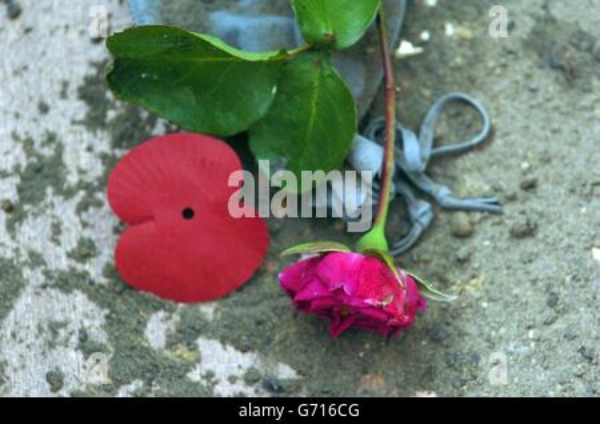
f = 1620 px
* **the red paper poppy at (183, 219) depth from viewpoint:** 50.0 cm
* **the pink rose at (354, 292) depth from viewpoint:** 45.3 cm
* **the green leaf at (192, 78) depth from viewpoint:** 48.3 cm
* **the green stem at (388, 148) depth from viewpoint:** 49.3 cm
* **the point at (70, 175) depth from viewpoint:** 51.0 cm
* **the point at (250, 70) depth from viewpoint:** 48.2 cm
